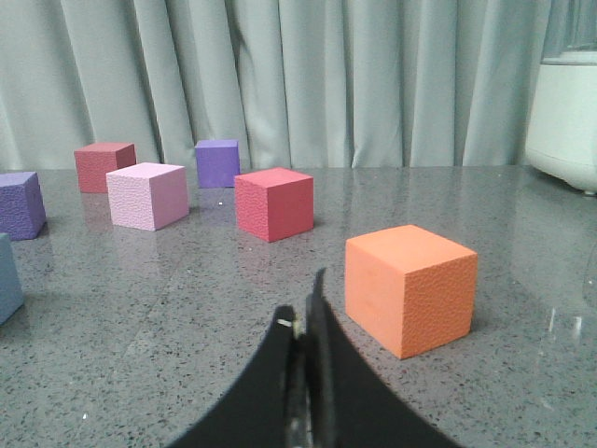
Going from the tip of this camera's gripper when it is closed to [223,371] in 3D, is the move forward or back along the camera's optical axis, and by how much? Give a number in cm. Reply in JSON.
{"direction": "forward", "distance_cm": 16.2}

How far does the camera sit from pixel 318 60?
731mm

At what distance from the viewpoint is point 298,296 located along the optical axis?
36.4 cm

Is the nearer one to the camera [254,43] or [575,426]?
[575,426]

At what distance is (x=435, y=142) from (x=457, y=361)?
0.547 meters

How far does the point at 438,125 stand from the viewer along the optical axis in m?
0.760

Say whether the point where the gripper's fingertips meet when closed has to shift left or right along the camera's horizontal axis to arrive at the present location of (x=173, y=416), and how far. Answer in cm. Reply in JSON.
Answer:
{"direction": "left", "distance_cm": 6.7}

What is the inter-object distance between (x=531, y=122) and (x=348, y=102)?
274 millimetres

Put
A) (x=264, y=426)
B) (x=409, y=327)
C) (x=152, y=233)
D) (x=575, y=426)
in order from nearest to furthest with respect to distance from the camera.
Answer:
(x=264, y=426) → (x=575, y=426) → (x=409, y=327) → (x=152, y=233)

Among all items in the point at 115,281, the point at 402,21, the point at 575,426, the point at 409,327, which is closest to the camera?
the point at 575,426

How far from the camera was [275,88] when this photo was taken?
0.743m

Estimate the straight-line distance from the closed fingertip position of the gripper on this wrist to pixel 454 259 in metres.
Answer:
0.191

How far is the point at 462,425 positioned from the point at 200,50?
65.1cm

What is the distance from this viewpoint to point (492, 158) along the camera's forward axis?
779 mm

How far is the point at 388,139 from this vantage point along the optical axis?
2.522 feet

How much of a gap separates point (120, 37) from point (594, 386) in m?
0.732

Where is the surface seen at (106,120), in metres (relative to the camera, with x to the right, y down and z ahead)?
(-0.308, -0.151, 0.754)

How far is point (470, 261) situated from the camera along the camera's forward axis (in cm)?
28.9

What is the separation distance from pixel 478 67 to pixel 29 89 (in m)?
0.719

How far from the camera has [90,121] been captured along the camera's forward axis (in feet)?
2.554

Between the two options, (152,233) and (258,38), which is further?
(258,38)

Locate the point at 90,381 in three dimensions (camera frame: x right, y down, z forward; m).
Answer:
(-0.120, 0.098, 0.272)

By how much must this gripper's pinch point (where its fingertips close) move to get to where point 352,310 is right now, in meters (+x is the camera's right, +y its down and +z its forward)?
(0.037, 0.037, 0.209)

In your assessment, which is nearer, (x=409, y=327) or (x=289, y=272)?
(x=409, y=327)

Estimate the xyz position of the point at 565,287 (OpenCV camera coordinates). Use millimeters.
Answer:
(217, 59, 372)

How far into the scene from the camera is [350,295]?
325 millimetres

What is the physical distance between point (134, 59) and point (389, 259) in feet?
2.017
